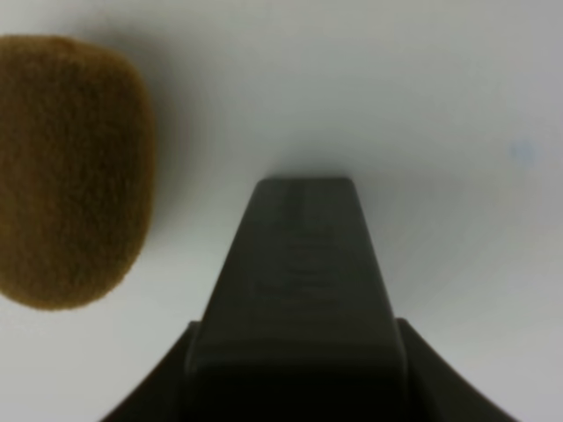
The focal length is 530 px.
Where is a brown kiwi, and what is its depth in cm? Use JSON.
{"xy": [76, 122], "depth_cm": 13.2}
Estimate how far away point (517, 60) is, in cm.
17.5
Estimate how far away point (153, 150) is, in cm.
15.3
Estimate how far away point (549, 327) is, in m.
0.201
